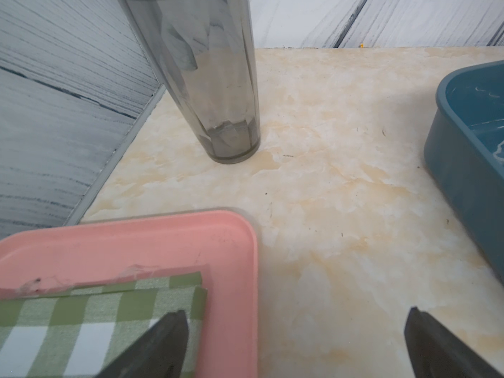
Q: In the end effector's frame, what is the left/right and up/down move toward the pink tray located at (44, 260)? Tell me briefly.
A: The gripper should go 7 in left and 2 in down.
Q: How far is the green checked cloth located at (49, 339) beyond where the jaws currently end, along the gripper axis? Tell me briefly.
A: 1 in.
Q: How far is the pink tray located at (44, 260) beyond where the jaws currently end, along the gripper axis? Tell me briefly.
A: 3 in.
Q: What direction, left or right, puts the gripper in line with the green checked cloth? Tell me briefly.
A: Left, judging by the image.
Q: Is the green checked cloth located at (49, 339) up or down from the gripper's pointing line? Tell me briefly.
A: Move down.
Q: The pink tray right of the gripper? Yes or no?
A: No
